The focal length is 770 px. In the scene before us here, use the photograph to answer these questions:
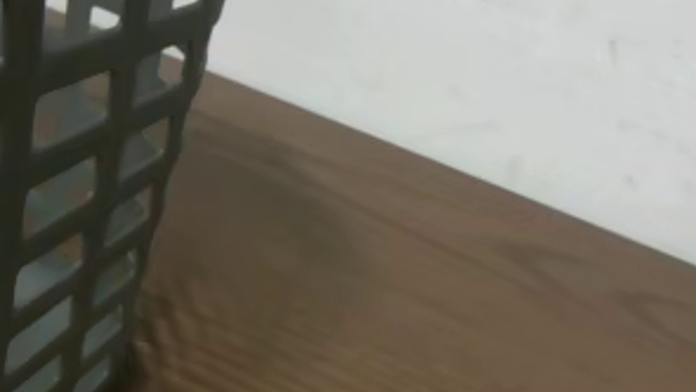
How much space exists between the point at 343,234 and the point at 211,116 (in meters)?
0.163

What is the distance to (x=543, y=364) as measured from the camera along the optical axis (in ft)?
1.378

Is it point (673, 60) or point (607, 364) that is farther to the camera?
point (673, 60)

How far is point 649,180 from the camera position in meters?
0.578

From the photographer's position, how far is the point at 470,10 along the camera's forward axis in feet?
1.922

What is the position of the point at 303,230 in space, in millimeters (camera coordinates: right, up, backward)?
(-27, -22, -484)

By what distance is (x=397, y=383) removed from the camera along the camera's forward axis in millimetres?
375

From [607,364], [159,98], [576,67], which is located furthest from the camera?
[576,67]

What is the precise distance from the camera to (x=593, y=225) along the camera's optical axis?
602mm

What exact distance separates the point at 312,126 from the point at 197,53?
388 millimetres

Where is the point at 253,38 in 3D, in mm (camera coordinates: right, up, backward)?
(-76, 127, -657)

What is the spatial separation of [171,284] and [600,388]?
0.789 feet

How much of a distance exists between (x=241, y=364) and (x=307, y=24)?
0.349 m

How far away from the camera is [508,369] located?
1.337 ft

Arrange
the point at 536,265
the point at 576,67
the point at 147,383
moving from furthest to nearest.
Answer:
1. the point at 576,67
2. the point at 536,265
3. the point at 147,383

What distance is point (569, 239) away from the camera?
1.862 feet

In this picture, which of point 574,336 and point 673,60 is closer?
point 574,336

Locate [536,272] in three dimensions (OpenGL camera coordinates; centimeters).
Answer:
(12.8, -5.2, -50.8)

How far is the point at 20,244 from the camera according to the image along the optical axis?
19.8 cm

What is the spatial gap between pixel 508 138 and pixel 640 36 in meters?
0.123

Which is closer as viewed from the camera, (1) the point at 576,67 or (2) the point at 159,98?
(2) the point at 159,98

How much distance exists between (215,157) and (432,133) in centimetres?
18.4

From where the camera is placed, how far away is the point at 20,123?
17.5 centimetres
